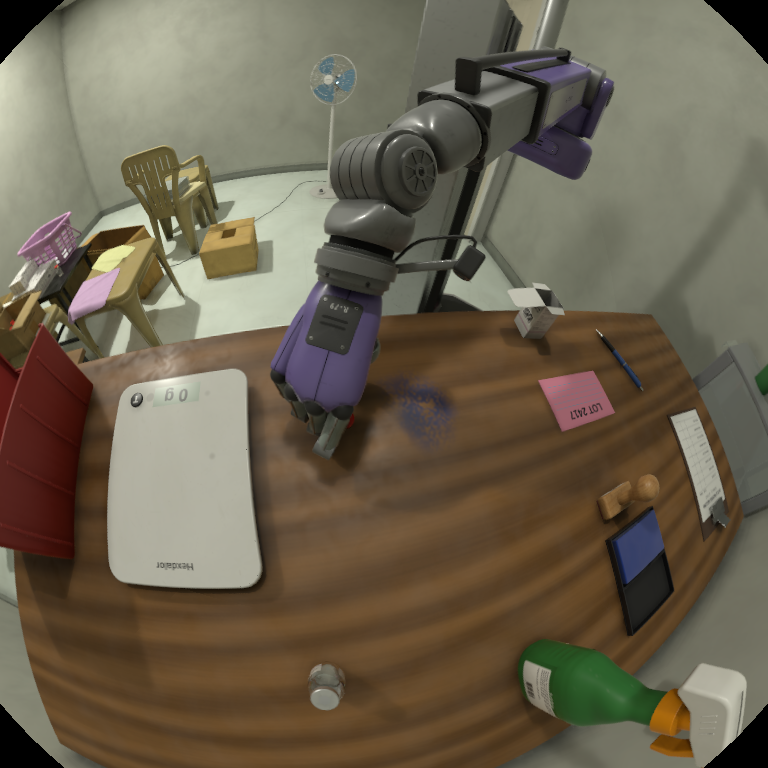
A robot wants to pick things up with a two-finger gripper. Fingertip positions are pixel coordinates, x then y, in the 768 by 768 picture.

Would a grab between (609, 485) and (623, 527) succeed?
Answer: No

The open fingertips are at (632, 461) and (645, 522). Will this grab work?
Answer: Yes

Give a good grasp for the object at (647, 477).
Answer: [[630, 472], [643, 511]]

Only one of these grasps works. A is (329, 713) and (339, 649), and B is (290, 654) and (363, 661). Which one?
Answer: A

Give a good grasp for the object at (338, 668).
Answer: [[295, 676], [358, 685]]

